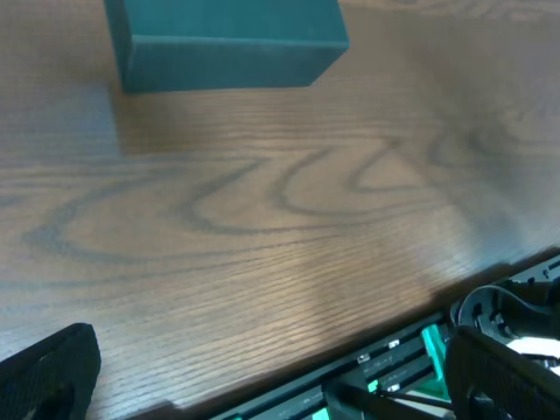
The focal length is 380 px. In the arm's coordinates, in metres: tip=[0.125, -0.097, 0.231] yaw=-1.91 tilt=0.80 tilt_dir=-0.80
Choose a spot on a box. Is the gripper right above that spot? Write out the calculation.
Box: pixel (191, 44)
Spot straight below the gripper: (140, 315)
Gap right in the image ~ 0.009 m
Gap up in the image ~ 0.203 m
Image right, in the arm's axes = (cos(yaw), sin(yaw)) = (cos(-1.91), sin(-1.91)) = (-0.333, -0.943)
Image up, in the arm's axes = (-sin(yaw), cos(yaw)) = (0.943, -0.333)
Move = gap right * image right + gap up * image up = 0.009 * (-0.333, -0.943) + 0.203 * (0.943, -0.333) = (0.188, -0.076) m
New position = tip + move = (0.125, -0.097) + (0.188, -0.076) = (0.313, -0.173) m
Distance to move = sqrt(0.188**2 + (-0.076)**2) = 0.203 m
Lined up (within 0.02 m)? 0.203 >= 0.02, so no
